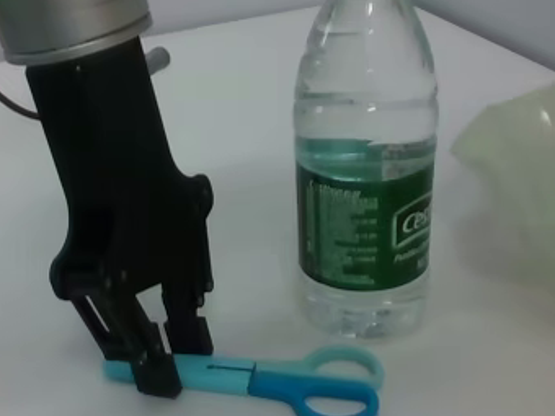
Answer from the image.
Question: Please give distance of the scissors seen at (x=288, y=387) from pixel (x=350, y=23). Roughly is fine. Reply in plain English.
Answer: The distance of the scissors seen at (x=288, y=387) from pixel (x=350, y=23) is about 6 in.

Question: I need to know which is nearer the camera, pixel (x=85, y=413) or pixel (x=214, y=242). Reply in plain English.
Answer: From the camera's viewpoint, the closer of pixel (x=85, y=413) and pixel (x=214, y=242) is pixel (x=85, y=413).

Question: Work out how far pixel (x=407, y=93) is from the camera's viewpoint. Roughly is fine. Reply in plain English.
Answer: The distance from the camera to pixel (x=407, y=93) is 16 in.

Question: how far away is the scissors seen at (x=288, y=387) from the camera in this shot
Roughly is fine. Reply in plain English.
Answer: The z-distance from the camera to the scissors seen at (x=288, y=387) is 16 in.

